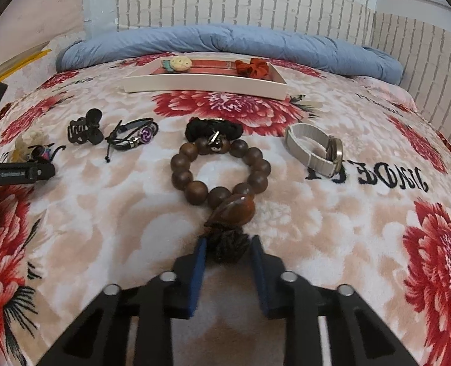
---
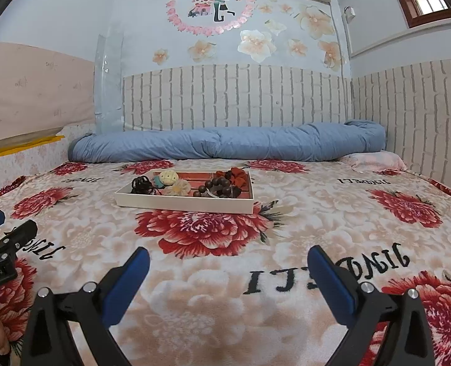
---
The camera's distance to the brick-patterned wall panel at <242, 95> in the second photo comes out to 127 cm.
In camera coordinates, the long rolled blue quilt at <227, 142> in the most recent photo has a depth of 95 cm.
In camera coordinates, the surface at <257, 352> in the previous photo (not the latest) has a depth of 7 cm.
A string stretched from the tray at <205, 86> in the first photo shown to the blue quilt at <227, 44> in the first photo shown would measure 58 cm.
